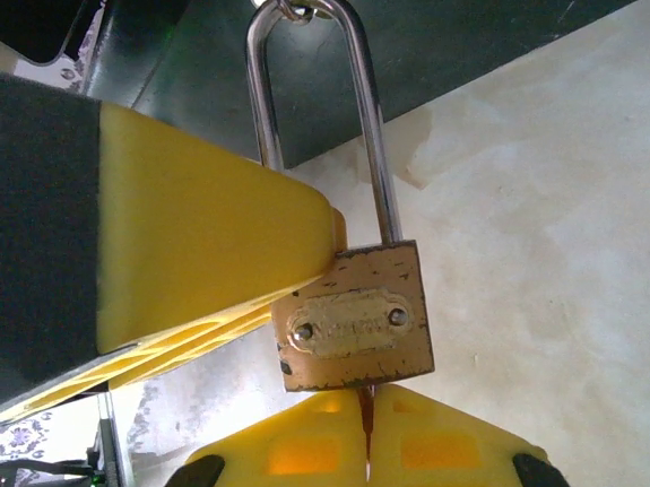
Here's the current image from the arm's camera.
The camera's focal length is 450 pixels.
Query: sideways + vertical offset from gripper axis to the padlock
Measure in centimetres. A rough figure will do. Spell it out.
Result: Zero centimetres left, two centimetres up
